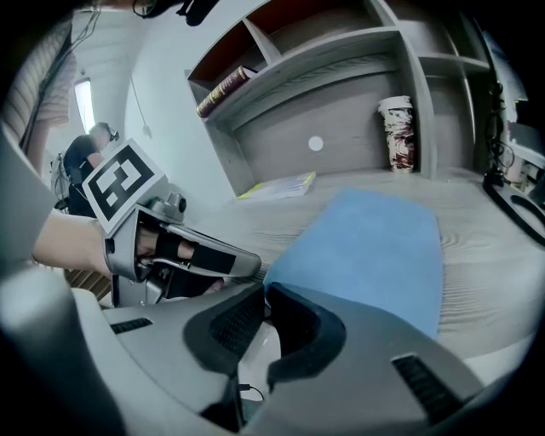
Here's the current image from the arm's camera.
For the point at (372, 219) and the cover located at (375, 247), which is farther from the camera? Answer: The point at (372, 219)
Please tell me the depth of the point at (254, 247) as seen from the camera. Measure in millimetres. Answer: 201mm
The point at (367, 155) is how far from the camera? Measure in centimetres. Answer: 31.3cm
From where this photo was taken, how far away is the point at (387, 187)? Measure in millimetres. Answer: 209mm
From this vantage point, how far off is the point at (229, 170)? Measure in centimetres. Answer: 46.8cm
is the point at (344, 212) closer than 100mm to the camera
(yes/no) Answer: No
